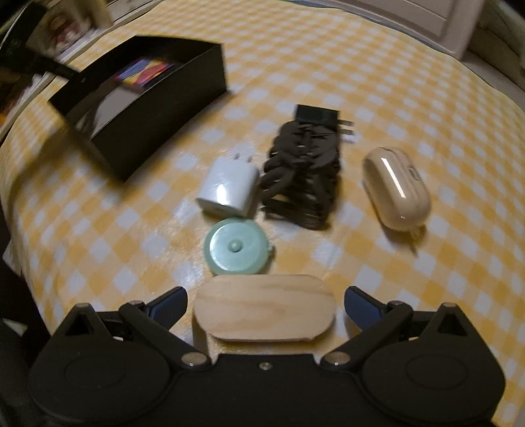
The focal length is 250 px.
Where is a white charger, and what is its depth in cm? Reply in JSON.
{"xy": [226, 190], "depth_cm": 18.4}
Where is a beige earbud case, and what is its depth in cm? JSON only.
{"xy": [400, 196], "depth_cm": 16.5}
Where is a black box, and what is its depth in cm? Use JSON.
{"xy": [124, 125], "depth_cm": 17.7}
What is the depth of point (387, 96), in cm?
25.5
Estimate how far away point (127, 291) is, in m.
0.173
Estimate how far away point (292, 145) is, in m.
0.175
